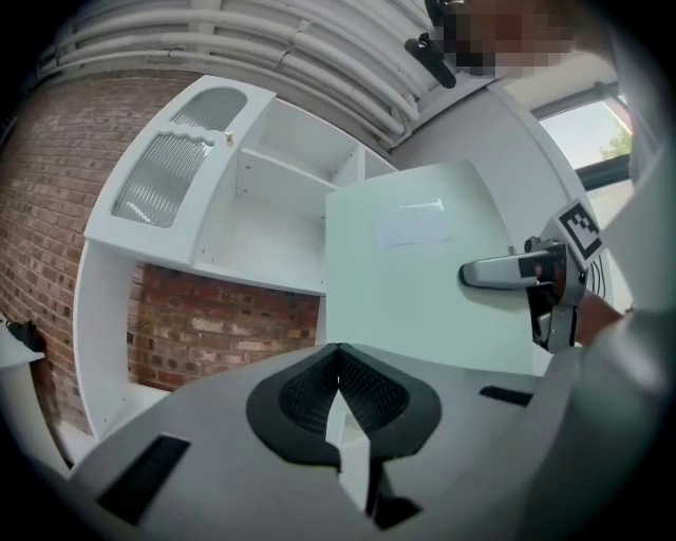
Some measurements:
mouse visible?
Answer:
no
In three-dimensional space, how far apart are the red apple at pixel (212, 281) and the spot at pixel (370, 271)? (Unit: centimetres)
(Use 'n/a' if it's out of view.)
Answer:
n/a
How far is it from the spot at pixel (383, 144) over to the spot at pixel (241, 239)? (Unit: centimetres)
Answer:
147.0 cm
